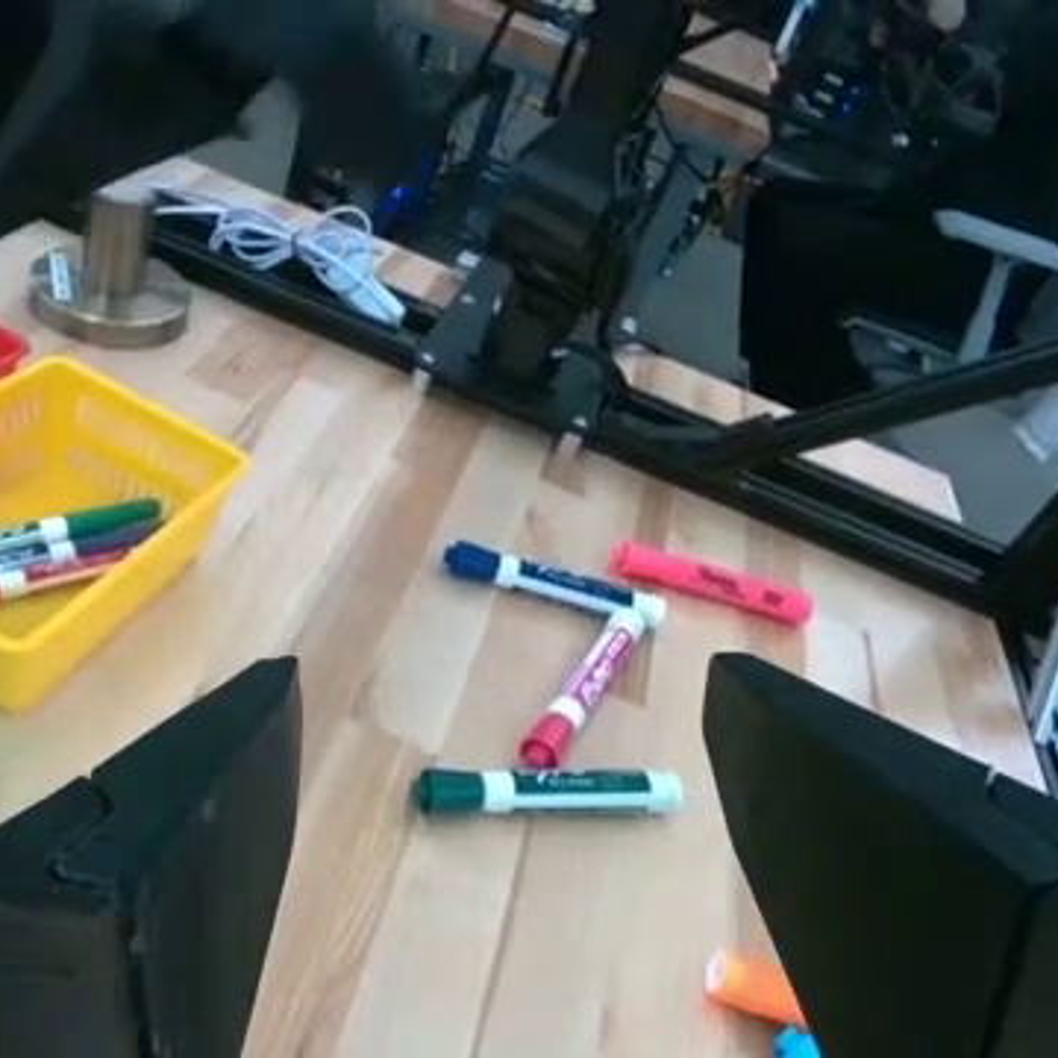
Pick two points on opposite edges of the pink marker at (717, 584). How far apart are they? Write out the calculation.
True size: about 12.1 cm
Edges: (616, 555), (811, 611)
Apparent size = sqrt((811 - 616)^2 + (611 - 555)^2) = 203 px
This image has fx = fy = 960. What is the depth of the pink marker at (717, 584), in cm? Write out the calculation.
Depth = focal length * true size / apparent size = 960 * 12.1 / 203 = 57.2 cm
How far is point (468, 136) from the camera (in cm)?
285.8
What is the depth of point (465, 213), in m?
2.602
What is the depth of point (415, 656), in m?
0.450
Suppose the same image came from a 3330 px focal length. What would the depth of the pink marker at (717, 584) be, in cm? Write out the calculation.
Depth = focal length * true size / apparent size = 3330 * 12.1 / 203 = 198.5 cm
